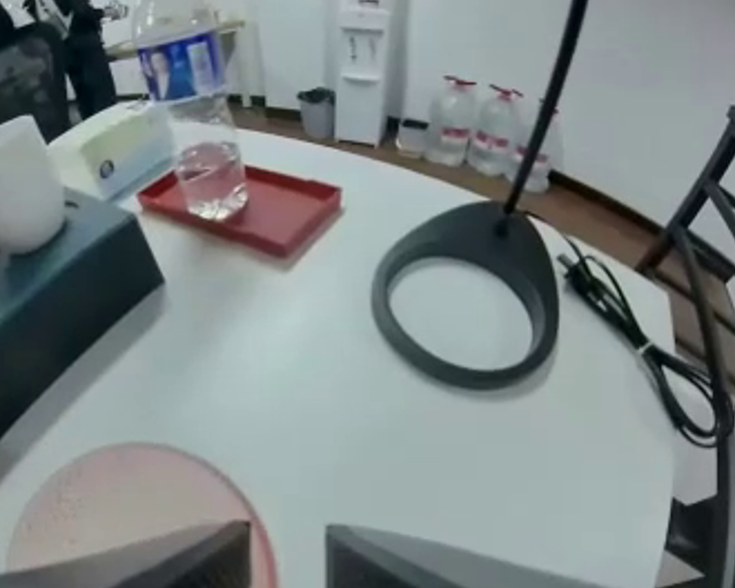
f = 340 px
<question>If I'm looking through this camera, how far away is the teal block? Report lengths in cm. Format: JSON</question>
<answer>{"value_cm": 13.4}</answer>
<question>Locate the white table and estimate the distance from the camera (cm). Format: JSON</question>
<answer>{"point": [319, 419], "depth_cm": 18.7}</answer>
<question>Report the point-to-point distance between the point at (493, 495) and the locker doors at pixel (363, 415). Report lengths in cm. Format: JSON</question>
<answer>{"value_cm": null}</answer>
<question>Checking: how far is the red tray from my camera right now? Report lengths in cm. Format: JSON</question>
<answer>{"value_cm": 31.9}</answer>
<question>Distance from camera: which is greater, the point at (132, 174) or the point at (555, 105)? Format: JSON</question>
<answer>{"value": "point at (132, 174)"}</answer>
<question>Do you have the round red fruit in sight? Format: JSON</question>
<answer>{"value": false}</answer>
